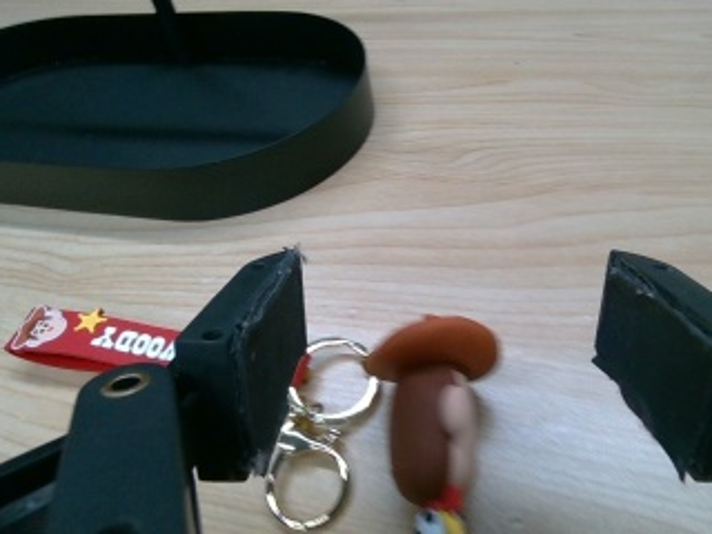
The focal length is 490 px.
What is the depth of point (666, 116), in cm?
24.2
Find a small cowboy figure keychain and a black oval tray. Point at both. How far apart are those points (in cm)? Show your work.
Small cowboy figure keychain: at (439, 352), depth: about 12.8 cm
Black oval tray: at (179, 116), depth: about 28.0 cm
Gap across the image: about 18.0 cm
Depth gap = 28.0 - 12.8 = 15.2 cm
Total distance = sqrt(gap across the image^2 + depth gap^2) = sqrt(18.0^2 + 15.2^2) = 23.6 cm
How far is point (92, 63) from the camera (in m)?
0.341
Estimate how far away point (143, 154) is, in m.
0.258
